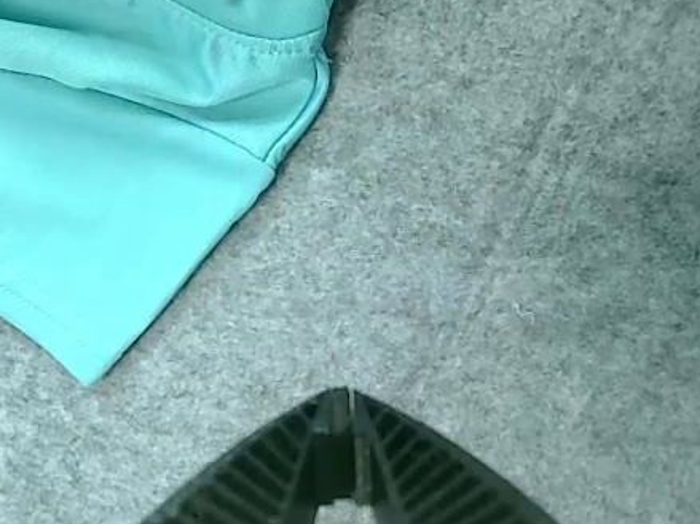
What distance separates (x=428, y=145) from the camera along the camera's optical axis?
23.8 centimetres

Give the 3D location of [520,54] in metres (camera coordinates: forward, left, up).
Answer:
(0.231, -0.055, 0.067)

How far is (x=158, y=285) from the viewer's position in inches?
9.94

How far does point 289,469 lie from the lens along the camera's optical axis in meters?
0.107

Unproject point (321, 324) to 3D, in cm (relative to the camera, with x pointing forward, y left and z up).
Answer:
(24.9, 1.0, -2.2)

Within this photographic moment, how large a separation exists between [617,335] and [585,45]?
3.69 inches

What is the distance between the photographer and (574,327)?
23.3 centimetres

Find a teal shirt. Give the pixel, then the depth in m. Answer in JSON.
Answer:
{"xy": [94, 140], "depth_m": 0.250}

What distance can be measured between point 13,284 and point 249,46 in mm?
120

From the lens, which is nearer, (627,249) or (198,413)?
(627,249)

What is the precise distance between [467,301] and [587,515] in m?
0.081

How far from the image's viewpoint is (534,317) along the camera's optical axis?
0.235m

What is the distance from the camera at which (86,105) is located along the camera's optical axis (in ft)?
0.811

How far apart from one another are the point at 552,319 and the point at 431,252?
4.6cm

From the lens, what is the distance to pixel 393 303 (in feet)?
0.799

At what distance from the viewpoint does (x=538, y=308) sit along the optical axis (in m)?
0.235

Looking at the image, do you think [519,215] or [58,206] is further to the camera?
[58,206]
